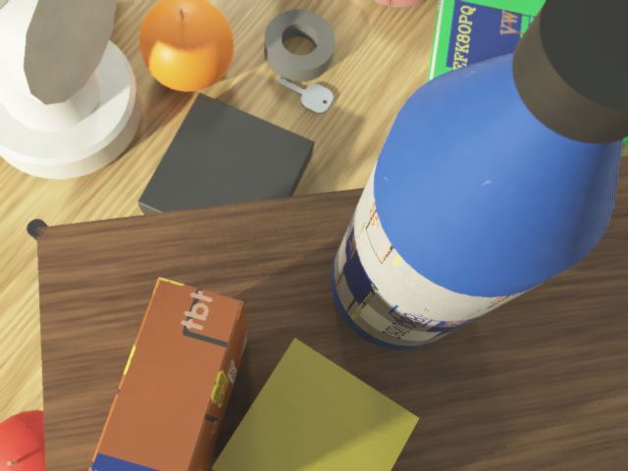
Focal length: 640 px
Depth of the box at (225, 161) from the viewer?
0.498 m

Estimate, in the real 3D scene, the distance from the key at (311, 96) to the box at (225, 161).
0.105 m

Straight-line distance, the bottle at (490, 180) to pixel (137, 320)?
0.191 m

